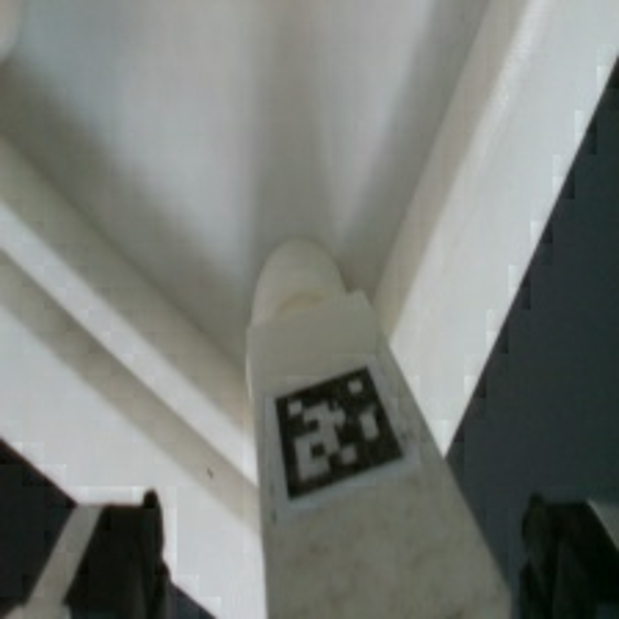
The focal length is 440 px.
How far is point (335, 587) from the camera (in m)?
0.063
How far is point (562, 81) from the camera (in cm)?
11.7
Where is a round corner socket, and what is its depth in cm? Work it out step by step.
Location: (299, 274)
Edge pixels: (258, 287), (332, 263)
Apparent size = √((332 − 258)² + (287 − 263)²) = 78 px
Physical size ≈ 2.3 cm
Depth = focal length × physical size ÷ apparent size = 440 × 2.3 ÷ 78 = 13.0 cm
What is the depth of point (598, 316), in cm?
16.1
